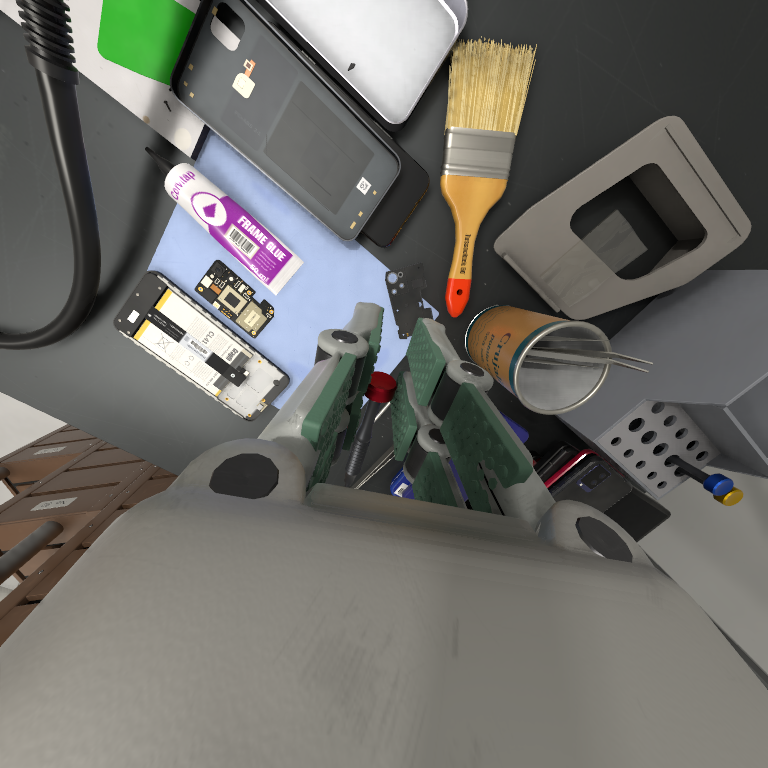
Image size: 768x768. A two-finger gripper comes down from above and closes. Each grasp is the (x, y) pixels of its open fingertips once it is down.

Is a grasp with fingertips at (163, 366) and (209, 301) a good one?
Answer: Yes

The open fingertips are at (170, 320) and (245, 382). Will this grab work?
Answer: No

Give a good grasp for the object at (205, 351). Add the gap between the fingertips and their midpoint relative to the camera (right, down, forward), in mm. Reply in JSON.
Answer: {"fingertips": [[185, 382], [234, 321]], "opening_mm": 90, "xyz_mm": [-179, -32, 284]}

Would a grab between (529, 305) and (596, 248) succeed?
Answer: No

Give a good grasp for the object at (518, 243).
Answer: [[602, 211], [639, 111]]

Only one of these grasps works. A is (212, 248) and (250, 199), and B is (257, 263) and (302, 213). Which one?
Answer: A

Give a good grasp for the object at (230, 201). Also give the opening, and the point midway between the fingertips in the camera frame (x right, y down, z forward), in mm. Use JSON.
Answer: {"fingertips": [[216, 256], [257, 201]], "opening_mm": 60, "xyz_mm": [-129, -135, 242]}

